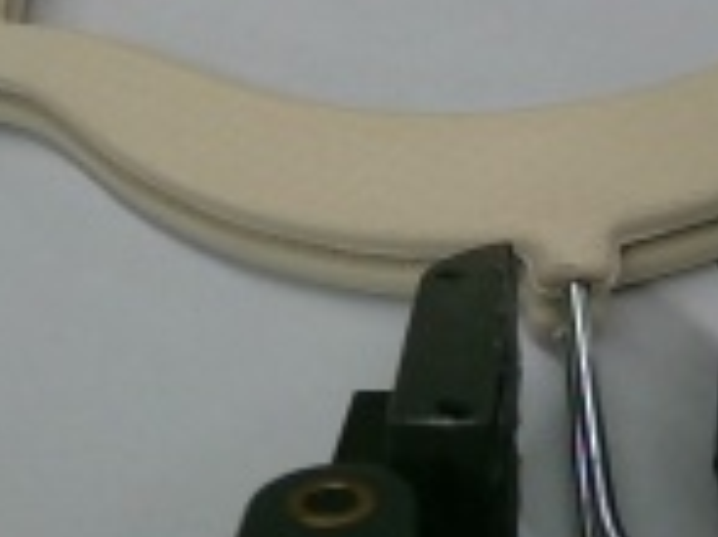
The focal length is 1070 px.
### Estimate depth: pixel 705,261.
Approximately 0.113m

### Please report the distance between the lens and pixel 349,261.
Approximately 0.123m

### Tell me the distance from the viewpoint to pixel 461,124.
Approximately 0.125m

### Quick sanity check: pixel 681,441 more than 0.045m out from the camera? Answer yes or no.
Yes

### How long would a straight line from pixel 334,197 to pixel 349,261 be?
Approximately 0.008m

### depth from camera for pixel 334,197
Approximately 0.124m

